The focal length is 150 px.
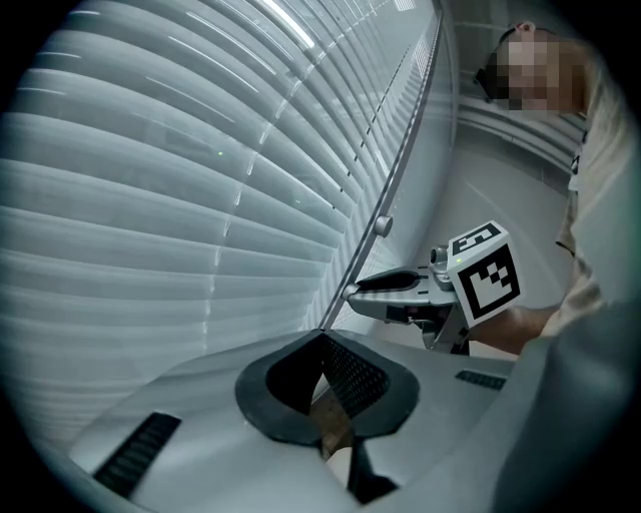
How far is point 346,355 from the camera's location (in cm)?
7.7

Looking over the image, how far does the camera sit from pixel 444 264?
13.9 cm

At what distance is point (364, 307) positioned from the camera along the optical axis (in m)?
0.173

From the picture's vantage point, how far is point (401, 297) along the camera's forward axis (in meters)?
0.145

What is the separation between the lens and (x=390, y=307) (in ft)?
0.486

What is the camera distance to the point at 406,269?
0.196 meters

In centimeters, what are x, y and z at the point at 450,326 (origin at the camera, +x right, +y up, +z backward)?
(13.1, -7.1, -11.8)

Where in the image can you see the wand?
[383, 226]

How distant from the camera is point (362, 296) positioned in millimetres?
178

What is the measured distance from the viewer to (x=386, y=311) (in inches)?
6.01
